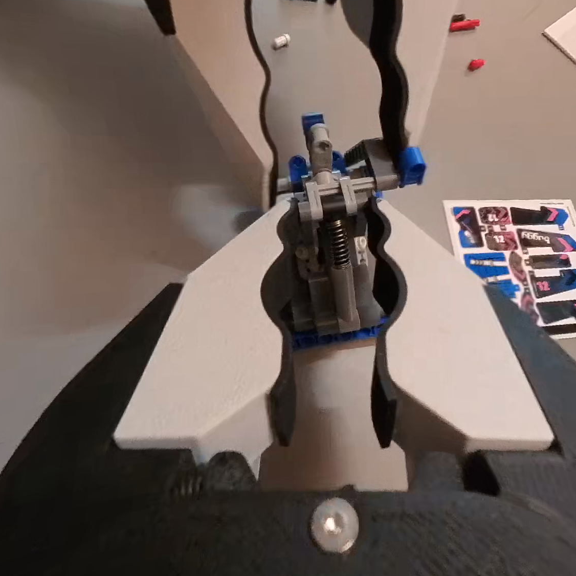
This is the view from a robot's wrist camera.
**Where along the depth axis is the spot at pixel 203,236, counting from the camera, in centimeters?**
roughly 19.6cm

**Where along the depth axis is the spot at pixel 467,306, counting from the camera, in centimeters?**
roughly 8.5cm

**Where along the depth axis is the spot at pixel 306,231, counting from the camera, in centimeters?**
roughly 14.8cm

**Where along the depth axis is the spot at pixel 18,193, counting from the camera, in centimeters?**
roughly 19.2cm

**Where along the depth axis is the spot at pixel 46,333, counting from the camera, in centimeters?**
roughly 18.0cm

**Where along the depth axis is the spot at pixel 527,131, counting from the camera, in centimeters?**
roughly 23.4cm

